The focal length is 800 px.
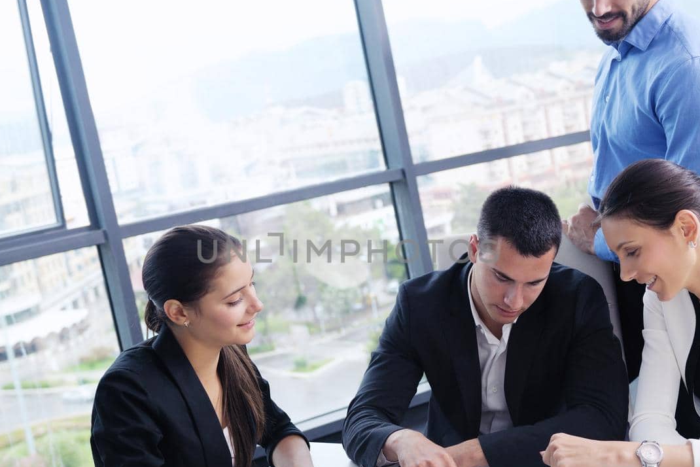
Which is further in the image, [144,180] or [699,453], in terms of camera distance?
[144,180]

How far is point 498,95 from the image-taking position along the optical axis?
3.64m

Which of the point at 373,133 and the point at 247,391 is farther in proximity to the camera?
the point at 373,133

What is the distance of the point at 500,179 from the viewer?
3640mm

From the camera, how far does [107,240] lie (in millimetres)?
2956

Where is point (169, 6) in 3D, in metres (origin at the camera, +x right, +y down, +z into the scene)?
(-0.72, -0.90, 3.19)

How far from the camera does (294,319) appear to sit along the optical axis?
11.1ft

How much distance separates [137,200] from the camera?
122 inches

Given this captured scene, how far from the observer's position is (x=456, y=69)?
3607 mm

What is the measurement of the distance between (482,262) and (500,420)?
0.42 metres

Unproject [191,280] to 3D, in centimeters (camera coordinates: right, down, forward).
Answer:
(-35, 10, 174)

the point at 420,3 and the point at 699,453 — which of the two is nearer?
the point at 699,453

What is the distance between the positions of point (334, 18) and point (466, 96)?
684 millimetres

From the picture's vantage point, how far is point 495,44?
144 inches

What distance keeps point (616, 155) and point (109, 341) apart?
194 cm

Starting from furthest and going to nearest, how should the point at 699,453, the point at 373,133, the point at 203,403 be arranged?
1. the point at 373,133
2. the point at 203,403
3. the point at 699,453

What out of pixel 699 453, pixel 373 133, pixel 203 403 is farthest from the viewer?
pixel 373 133

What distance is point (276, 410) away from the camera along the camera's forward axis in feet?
6.62

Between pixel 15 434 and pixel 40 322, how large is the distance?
0.41 meters

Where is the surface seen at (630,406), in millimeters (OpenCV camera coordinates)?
(799, 494, 2271)

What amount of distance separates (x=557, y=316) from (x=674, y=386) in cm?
33

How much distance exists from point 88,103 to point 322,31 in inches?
42.2

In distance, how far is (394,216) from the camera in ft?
11.7
